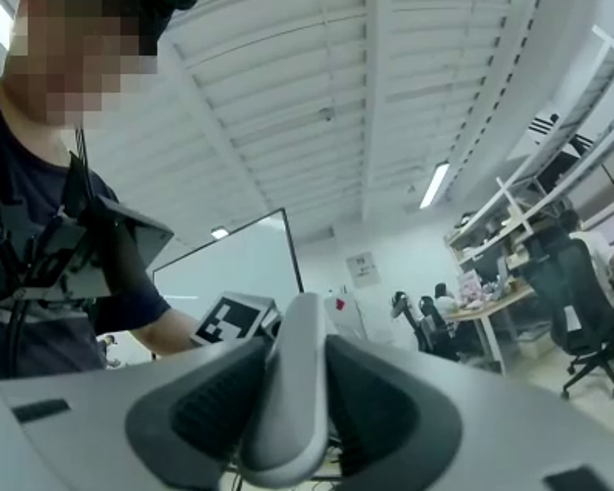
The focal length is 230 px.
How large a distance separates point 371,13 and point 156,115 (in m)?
1.911

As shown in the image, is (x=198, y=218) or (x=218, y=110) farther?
(x=198, y=218)

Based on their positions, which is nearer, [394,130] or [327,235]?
[394,130]

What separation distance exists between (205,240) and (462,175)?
187.72 inches

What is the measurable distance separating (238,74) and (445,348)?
10.907 ft

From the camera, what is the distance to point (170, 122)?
1699 millimetres

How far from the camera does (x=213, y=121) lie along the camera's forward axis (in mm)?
1748

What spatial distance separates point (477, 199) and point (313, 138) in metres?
3.543

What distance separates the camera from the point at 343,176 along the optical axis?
317.9cm

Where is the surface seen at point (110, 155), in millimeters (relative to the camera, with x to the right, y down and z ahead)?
(-1963, -855, 1765)

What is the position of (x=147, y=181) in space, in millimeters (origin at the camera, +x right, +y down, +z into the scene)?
(-1825, -698, 2254)

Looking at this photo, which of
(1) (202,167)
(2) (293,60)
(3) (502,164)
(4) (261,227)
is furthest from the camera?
(3) (502,164)

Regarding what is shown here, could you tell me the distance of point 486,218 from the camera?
3.103m

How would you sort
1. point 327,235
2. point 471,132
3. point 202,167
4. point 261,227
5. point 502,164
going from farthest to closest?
point 327,235, point 502,164, point 471,132, point 202,167, point 261,227

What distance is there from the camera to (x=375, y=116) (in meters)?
2.035

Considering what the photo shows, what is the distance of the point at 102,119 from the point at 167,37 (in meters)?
0.962

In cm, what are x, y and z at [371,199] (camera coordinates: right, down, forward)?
(108.4, -75.4, 379.7)

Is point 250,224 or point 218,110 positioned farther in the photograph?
point 218,110

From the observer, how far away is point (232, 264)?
1288mm

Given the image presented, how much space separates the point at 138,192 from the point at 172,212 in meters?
0.597

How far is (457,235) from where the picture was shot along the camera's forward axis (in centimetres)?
361.6

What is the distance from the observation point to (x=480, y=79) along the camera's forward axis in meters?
1.963

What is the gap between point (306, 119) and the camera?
6.887 feet
